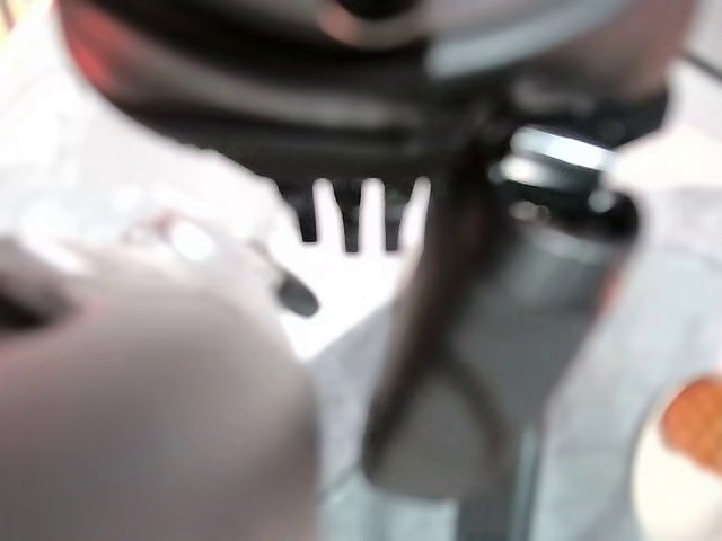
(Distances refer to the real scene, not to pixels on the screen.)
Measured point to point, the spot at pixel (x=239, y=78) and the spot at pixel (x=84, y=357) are 9 cm apart.
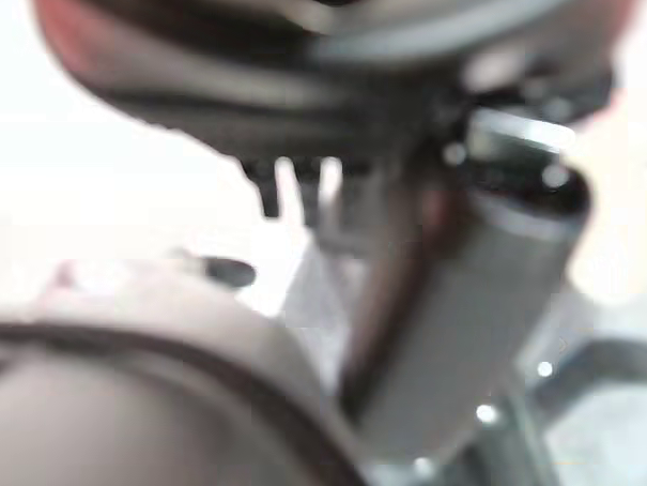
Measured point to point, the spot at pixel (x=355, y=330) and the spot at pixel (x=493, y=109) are 5 cm apart.
